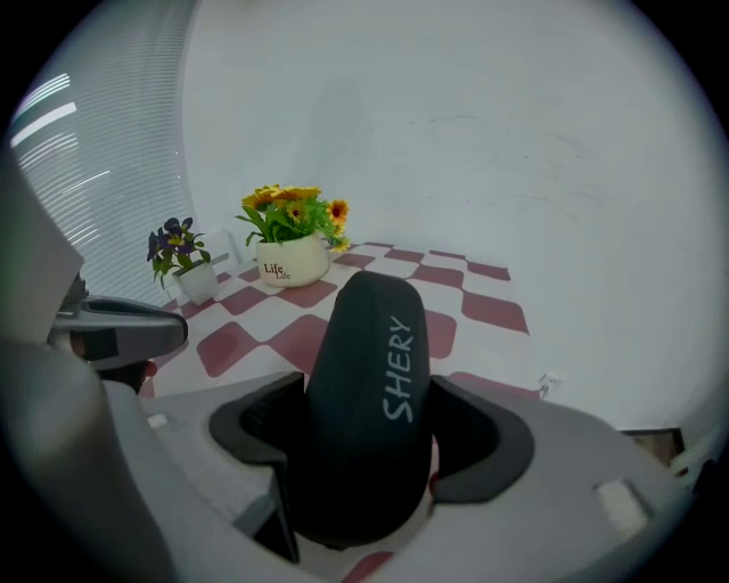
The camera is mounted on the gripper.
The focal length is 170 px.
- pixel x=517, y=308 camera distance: 19.0 centimetres.
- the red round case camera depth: Can't see any red round case.
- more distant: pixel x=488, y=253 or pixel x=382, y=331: Pixel x=488, y=253.
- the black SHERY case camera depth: 10.4 centimetres.
